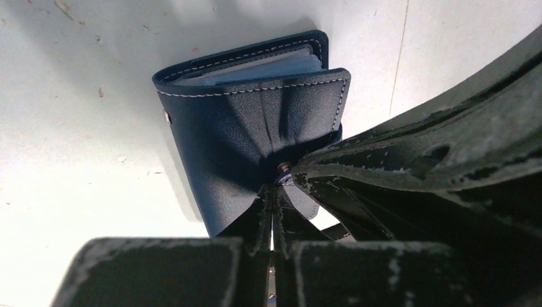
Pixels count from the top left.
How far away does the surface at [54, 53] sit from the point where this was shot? About 3.6 inches.
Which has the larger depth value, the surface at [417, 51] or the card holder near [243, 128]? The surface at [417, 51].
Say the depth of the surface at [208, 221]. About 6.0 inches.
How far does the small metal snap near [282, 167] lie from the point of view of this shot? About 5.4 inches.
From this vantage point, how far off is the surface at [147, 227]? About 6.3 inches.
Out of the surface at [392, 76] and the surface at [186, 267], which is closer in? The surface at [186, 267].
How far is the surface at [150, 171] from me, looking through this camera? About 5.3 inches.
